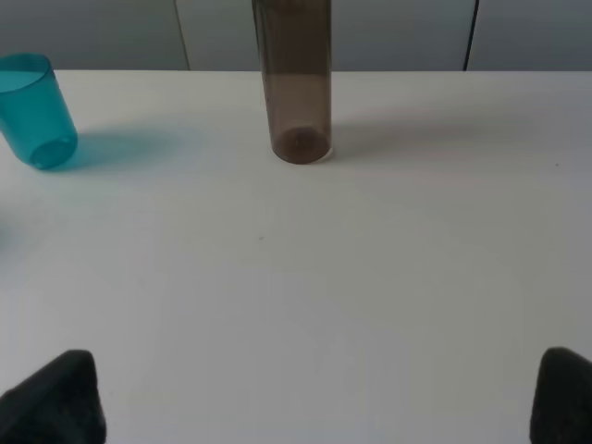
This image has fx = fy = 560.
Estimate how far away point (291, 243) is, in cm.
48.7
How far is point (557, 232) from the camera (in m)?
0.486
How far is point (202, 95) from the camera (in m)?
0.637
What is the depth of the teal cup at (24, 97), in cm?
51.3
